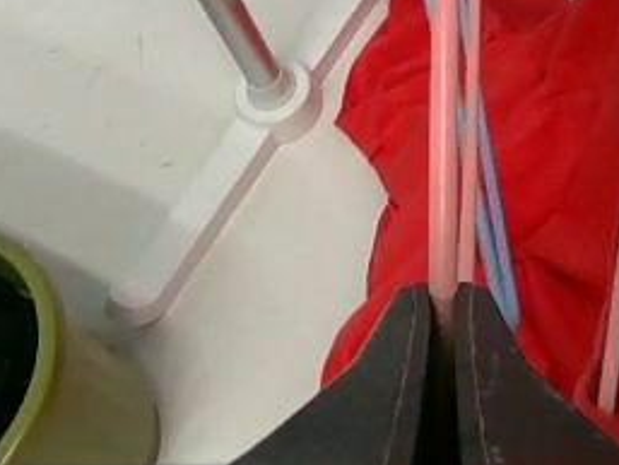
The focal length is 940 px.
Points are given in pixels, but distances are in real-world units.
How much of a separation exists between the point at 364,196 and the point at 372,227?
2.4cm

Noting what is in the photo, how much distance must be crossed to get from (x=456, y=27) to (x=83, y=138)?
0.63 m

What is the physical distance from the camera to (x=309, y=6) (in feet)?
2.38

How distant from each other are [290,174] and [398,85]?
9.8 centimetres

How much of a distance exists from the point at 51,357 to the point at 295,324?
7.55 inches

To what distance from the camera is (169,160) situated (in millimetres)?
700

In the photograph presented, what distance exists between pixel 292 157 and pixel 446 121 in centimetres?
53.6

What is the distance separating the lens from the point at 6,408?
0.52m

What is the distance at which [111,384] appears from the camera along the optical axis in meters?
0.53

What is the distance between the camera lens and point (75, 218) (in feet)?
2.31

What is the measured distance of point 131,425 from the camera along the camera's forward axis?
0.55 metres

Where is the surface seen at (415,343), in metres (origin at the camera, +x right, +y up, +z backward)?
(0.013, -0.013, -0.115)

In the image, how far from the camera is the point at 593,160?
1.571 feet

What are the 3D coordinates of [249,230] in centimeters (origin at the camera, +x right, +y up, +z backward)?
(-3.9, 0.2, -65.5)

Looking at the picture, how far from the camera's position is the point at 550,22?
1.915 ft

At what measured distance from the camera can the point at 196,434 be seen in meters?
0.60

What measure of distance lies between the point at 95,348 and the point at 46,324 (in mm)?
64

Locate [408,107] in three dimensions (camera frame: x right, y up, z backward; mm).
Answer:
(67, 84, -621)
